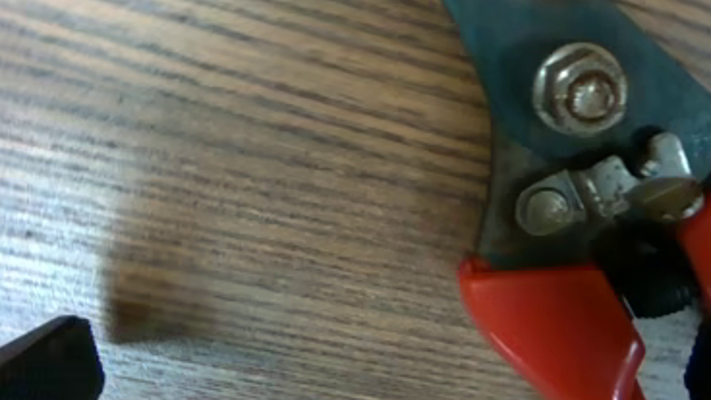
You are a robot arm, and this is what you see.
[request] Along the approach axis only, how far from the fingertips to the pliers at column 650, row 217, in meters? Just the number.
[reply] 0.007
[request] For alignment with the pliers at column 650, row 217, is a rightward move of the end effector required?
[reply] Yes.
